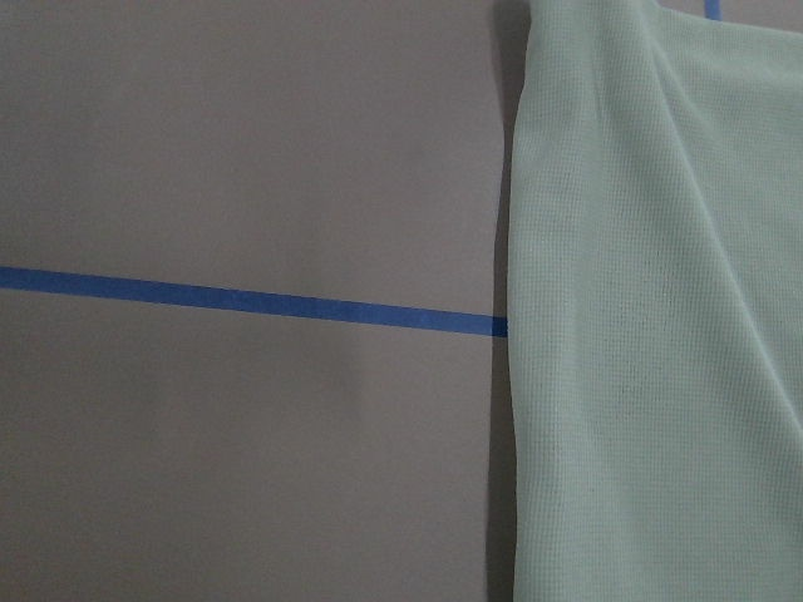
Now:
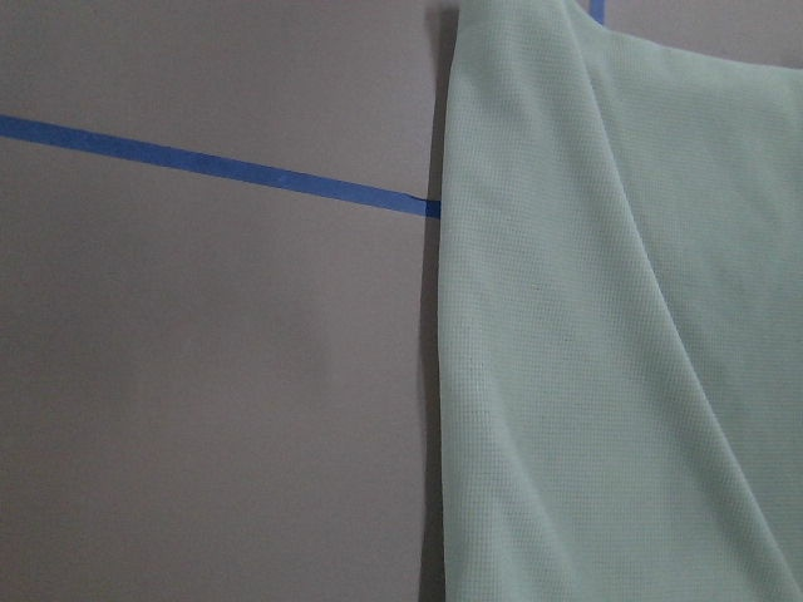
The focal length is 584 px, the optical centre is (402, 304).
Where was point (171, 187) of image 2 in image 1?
[324, 342]
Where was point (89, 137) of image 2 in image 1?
[244, 298]
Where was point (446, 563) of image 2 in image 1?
out of view
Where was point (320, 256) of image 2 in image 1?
[473, 400]
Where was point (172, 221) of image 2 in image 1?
[327, 376]
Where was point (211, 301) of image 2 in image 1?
[371, 457]
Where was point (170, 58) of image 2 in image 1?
[313, 211]
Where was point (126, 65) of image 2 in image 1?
[272, 223]
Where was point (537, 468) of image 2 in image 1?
out of view
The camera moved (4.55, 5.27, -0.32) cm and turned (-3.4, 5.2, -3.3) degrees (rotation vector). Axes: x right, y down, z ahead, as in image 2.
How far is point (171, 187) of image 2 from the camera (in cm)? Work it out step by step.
In image 1: (324, 342)
Lens distortion: small
Corrected for the turn = (324, 342) rotated by (3.4, -5.2, 3.3) degrees = (268, 301)
Shift in y = 301 - 187 = 114 px
Pixels from centre = 301 - 304 = -3 px
Depth = (focal length * move down - pixels from centre * move ahead) / shift = (584 * 5.27 - (-3) * (-0.32)) / 114 = (3077.68 - 0.96) / 114 = 3076.72 / 114 = 27.0 cm
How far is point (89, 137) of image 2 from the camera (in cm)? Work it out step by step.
In image 1: (244, 298)
Lens distortion: small
Corrected for the turn = (244, 298) rotated by (3.4, -5.2, 3.3) degrees = (187, 252)
Shift in y = 252 - 137 = 115 px
Pixels from centre = 252 - 304 = -52 px
Depth = (focal length * move down - pixels from centre * move ahead) / shift = (584 * 5.27 - (-52) * (-0.32)) / 115 = (3077.68 - 16.64) / 115 = 3061.04 / 115 = 26.6 cm
